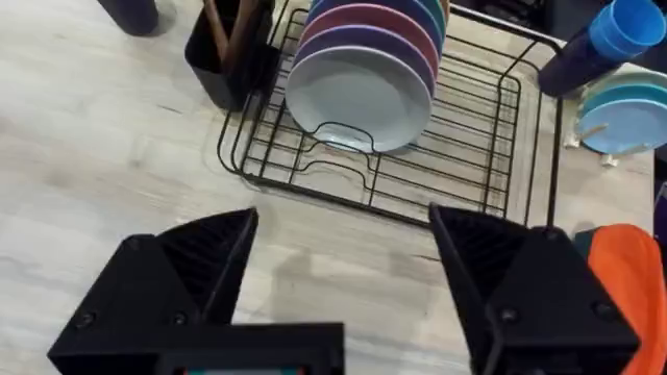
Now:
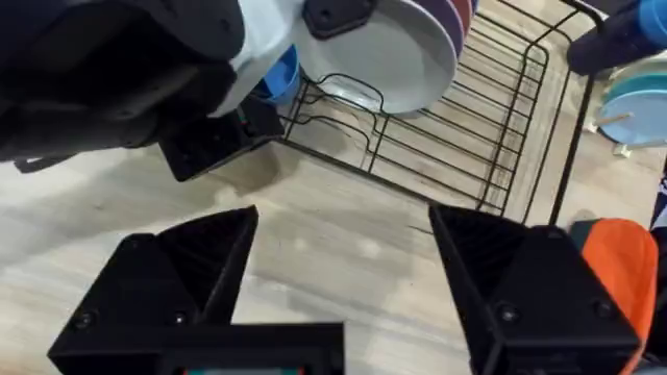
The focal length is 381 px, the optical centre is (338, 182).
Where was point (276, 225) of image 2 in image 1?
[288, 268]
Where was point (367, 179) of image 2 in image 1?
[369, 214]
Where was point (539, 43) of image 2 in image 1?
[509, 74]
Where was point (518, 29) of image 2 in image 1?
[487, 64]
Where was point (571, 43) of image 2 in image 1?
[538, 70]
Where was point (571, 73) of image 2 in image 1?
[543, 96]
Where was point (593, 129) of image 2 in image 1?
[576, 144]
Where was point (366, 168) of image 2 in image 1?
[366, 202]
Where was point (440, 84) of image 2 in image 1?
[421, 120]
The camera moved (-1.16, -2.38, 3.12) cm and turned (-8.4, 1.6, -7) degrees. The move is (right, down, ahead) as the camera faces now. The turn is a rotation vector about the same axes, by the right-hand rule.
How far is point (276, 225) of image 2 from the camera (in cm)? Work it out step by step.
Same point in image 1: (288, 268)
Lens distortion: small
Without the rotation = (288, 268) rotated by (8.4, -1.6, 7) degrees = (272, 204)
Disparity in y = 204 - 225 = -21 px
Pixels from centre = 204 - 182 = 22 px
Depth = (focal length * move down - pixels from centre * move ahead) / disparity = (381 * (-2.38) - 22 * 3.12) / (-21) = (-906.78 - 68.64) / (-21) = -975.42 / (-21) = 46.4 cm
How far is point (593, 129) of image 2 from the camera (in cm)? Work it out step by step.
Same point in image 1: (576, 144)
Lens distortion: small
Without the rotation = (576, 144) rotated by (8.4, -1.6, 7) degrees = (572, 117)
Disparity in x = 572 - 593 = -21 px
Pixels from centre = 572 - 338 = 234 px
Depth = (focal length * move right - pixels from centre * move ahead) / disparity = (381 * (-1.16) - 234 * 3.12) / (-21) = (-441.96 - 730.08) / (-21) = -1172.04 / (-21) = 55.8 cm
